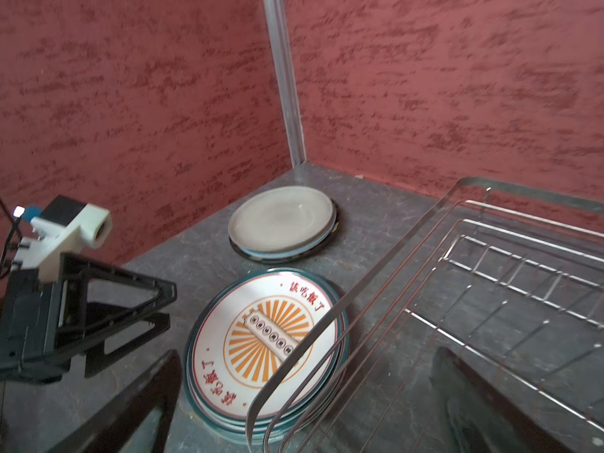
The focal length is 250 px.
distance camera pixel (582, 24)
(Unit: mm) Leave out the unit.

305

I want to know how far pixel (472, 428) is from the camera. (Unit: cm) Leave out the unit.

7.2

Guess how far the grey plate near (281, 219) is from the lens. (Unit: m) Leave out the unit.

0.515

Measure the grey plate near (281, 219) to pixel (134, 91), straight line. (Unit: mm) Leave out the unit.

370

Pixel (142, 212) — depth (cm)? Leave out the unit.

57.2

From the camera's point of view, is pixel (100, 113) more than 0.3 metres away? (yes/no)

Yes

